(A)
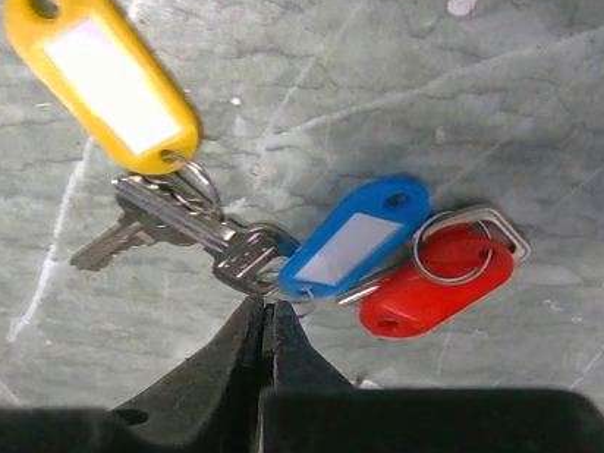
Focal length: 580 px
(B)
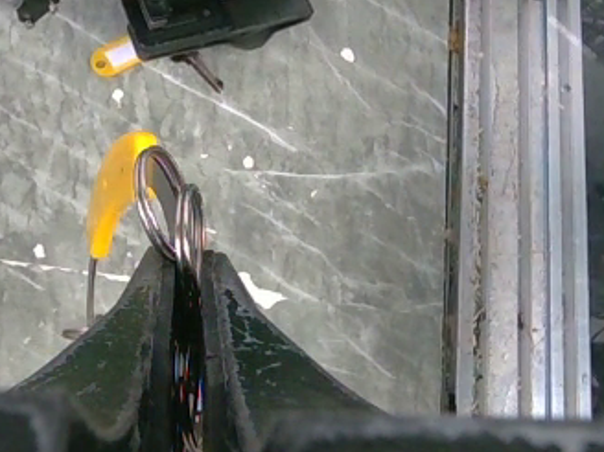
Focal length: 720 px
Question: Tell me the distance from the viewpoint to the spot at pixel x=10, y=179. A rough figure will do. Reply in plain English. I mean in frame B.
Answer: Estimated at 17 inches.

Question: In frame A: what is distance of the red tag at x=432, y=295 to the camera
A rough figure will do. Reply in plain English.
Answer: Close to 6 inches.

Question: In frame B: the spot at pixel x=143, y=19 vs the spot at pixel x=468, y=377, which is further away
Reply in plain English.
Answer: The spot at pixel x=468, y=377 is further.

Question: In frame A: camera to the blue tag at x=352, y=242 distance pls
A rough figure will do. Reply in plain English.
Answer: Around 5 inches.

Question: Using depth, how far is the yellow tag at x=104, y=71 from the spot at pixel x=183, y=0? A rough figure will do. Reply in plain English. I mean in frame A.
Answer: About 1 inch, straight-line.

